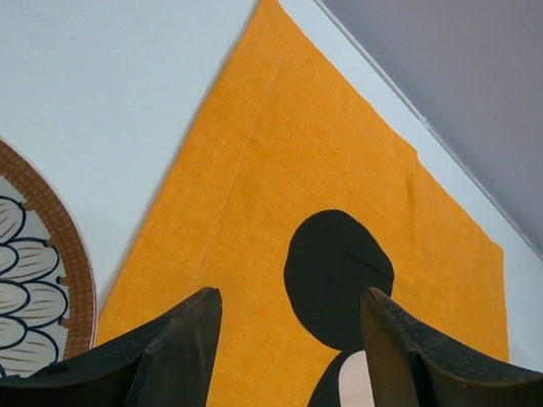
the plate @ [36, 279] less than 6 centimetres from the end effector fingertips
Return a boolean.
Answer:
False
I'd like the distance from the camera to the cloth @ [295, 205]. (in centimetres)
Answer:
It's 36.8 centimetres away.
